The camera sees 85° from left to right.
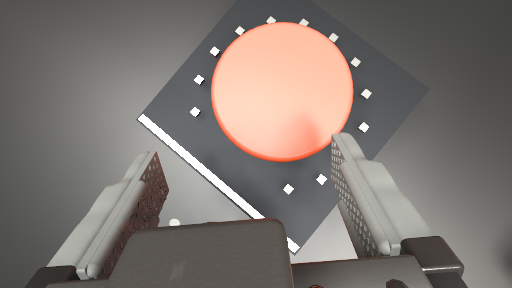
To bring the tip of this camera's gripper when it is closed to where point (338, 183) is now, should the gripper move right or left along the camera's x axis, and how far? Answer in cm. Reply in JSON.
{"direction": "right", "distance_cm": 4.8}

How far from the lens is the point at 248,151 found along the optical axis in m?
0.192

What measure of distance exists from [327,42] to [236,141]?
9.3cm

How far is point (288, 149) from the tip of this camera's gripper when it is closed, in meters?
0.042

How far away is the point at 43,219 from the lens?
310 millimetres

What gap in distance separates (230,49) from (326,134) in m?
0.090

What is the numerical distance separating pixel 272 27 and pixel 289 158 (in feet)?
0.305

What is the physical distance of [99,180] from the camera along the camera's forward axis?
0.311 m

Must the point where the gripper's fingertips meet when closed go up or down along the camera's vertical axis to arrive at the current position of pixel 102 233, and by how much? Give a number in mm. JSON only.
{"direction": "down", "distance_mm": 22}

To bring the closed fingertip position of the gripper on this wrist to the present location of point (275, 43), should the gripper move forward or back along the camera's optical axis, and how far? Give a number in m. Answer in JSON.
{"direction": "forward", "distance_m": 0.038}

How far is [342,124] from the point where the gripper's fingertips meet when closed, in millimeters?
76

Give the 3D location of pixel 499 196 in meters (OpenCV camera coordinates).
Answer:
(0.250, 0.054, 0.286)

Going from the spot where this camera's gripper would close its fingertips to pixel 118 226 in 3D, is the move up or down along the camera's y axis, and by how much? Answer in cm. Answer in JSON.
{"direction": "down", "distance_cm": 2.0}

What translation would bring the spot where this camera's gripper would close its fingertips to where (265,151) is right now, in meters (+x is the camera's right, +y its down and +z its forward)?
(0.012, -0.006, 0.032)

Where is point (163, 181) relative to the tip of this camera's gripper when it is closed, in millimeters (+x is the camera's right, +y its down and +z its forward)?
(-47, 10, 1)

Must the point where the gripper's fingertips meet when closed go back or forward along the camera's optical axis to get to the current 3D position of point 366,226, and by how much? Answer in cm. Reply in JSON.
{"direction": "back", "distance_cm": 5.3}

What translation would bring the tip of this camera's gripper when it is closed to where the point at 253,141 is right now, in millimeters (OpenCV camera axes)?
(4, -13, 33)

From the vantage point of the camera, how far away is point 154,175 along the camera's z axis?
0.478 ft

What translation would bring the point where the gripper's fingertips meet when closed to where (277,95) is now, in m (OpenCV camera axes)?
(0.021, -0.045, 0.035)

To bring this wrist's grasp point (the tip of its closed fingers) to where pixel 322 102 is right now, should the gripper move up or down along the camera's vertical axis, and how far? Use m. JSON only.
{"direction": "up", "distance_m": 0.039}
